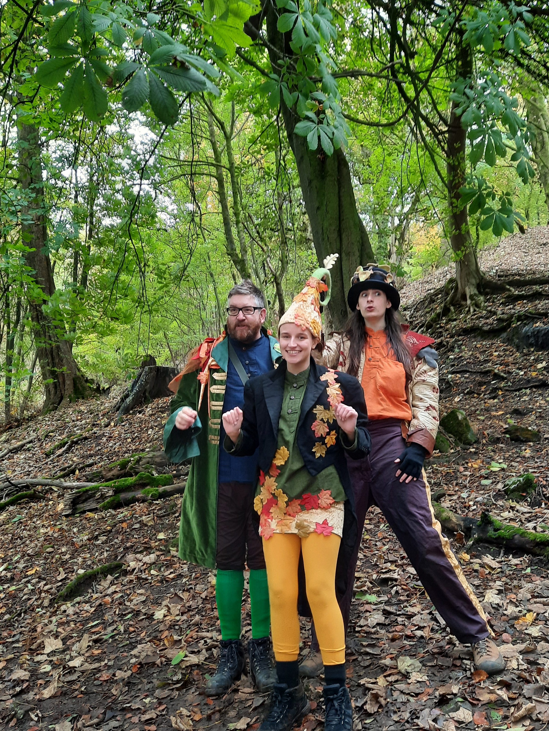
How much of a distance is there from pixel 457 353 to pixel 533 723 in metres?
6.48

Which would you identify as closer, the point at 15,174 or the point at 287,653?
the point at 287,653

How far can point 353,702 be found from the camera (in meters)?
2.81

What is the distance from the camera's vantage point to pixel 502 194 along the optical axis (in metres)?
3.23

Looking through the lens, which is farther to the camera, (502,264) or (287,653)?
(502,264)

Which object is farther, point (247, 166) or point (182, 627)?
point (247, 166)

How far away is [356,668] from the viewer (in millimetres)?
3068

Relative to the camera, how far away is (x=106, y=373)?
1703 cm

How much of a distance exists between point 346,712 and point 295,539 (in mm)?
822

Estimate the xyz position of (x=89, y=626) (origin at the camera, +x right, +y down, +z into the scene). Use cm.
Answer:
(-140, 198, 429)

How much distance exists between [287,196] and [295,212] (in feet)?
10.2

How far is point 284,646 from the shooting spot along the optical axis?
2.65m

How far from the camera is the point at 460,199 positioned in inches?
135

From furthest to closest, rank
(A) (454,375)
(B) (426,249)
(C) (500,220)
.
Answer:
(B) (426,249), (A) (454,375), (C) (500,220)

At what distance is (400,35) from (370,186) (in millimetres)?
6558

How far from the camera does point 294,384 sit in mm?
2788

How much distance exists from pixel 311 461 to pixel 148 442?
5.77m

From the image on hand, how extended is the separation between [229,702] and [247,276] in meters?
9.19

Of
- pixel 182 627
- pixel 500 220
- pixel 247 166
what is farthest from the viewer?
pixel 247 166

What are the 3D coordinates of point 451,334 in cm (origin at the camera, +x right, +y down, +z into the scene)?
(289, -51, 910)

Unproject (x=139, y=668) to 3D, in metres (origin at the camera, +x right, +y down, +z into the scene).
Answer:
(-0.86, 1.93, 3.59)

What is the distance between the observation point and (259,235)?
1244 cm

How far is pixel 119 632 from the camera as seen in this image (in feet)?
13.4
